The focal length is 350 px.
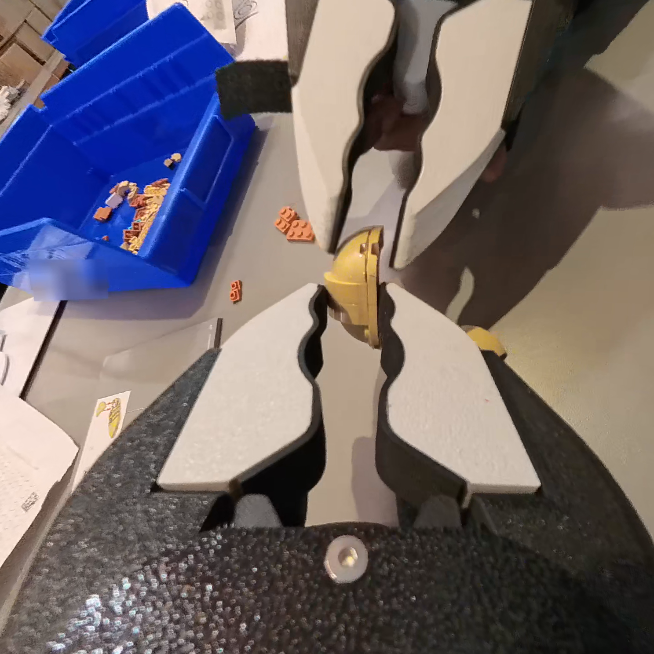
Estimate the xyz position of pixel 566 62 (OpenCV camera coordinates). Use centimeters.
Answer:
(14.2, -15.7, 19.4)

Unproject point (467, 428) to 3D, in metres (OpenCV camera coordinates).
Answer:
(0.029, 0.021, 0.071)

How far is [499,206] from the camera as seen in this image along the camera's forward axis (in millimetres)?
182

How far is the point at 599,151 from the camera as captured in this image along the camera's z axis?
164mm

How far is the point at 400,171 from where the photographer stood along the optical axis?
229 mm

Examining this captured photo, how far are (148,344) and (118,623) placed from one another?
0.897 feet

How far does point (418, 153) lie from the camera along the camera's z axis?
116 millimetres

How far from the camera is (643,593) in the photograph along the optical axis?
0.155ft

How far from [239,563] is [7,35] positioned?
284.2 centimetres

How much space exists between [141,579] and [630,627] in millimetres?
64

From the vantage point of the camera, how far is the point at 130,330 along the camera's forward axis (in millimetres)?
320

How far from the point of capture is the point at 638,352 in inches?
5.02

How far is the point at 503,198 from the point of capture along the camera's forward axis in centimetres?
18.2

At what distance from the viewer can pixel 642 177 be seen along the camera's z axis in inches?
5.87

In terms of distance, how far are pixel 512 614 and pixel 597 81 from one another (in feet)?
0.825

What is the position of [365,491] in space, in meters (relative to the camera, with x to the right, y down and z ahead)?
(0.019, 0.074, 0.163)

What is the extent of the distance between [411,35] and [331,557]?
0.169m

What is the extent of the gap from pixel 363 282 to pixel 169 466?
80mm
